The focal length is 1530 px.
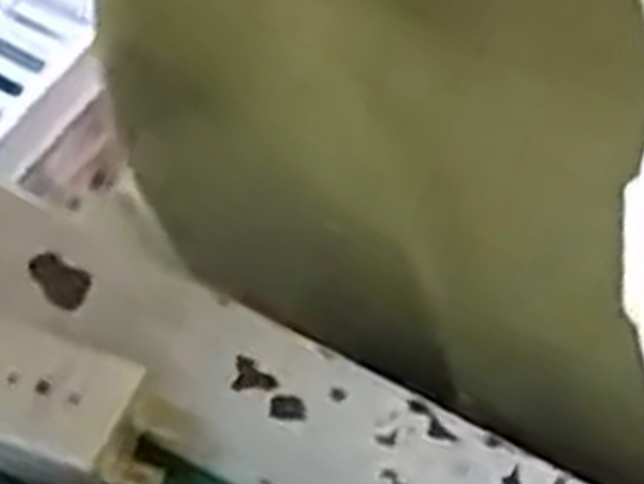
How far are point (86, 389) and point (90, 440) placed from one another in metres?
0.012

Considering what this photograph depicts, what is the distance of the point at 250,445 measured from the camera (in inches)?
13.42

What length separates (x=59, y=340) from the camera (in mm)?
341

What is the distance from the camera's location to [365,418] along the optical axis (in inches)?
13.50

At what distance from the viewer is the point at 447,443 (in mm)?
337

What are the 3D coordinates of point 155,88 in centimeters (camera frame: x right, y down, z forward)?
(-4.2, -3.8, 38.7)

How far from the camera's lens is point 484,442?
1.106ft

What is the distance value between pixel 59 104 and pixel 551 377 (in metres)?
0.368

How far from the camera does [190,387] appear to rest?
35.0 cm

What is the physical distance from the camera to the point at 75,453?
12.73 inches

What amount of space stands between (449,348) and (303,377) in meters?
0.036

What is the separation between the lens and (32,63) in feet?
2.298

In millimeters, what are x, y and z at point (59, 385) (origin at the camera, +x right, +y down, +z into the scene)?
(-57, 31, 331)

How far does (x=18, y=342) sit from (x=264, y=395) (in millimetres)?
56

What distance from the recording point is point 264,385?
0.349m

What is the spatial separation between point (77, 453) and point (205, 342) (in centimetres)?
4.9

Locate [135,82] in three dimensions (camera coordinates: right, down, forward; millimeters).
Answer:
(-47, -40, 393)

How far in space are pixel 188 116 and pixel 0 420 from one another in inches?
3.86
